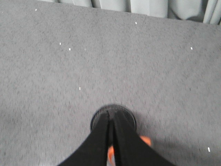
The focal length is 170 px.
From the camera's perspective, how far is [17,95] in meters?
0.498

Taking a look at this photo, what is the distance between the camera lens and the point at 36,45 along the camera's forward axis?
59.6 cm

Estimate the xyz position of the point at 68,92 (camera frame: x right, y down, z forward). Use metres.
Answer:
(-0.125, 0.037, 0.485)

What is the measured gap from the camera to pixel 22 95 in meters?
0.496

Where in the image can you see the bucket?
(127, 115)

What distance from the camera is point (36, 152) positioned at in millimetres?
408

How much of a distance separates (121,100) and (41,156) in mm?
236

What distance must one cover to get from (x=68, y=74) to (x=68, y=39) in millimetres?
146

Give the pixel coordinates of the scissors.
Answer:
(111, 153)

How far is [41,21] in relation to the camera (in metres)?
0.661

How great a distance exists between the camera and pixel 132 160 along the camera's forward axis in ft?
0.202

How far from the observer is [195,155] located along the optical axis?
366 mm

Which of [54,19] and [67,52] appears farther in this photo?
[54,19]

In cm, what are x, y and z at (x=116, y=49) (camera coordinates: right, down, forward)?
(1.4, -9.5, 54.5)

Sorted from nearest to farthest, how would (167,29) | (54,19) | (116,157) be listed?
(116,157) < (167,29) < (54,19)

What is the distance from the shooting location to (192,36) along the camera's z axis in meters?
0.533

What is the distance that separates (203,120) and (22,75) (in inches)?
20.66

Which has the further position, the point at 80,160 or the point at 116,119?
the point at 116,119

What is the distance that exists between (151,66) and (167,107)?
0.427 feet
